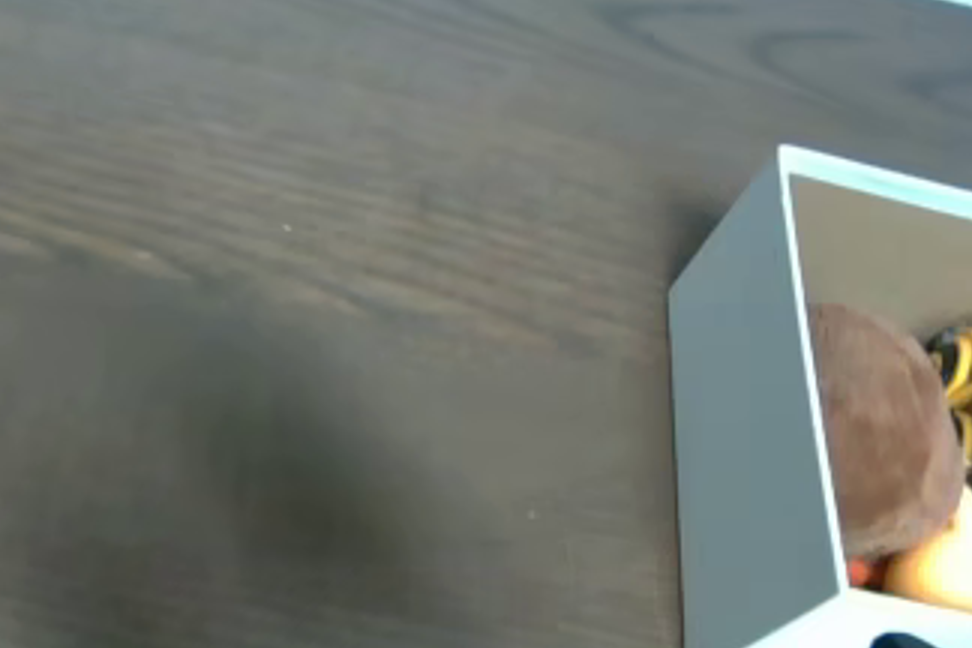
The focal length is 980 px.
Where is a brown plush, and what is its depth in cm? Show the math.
Position in the image: (895, 457)
Endpoints: (872, 316), (909, 547)
Apparent span = sqrt((909 - 872)^2 + (547 - 316)^2) = 234 px
Real span: about 8.4 cm
Depth = focal length * real span / apparent span = 980 * 8.4 / 234 = 35.2 cm
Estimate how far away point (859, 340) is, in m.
0.352
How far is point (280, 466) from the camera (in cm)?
37.7
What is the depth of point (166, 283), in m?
0.412
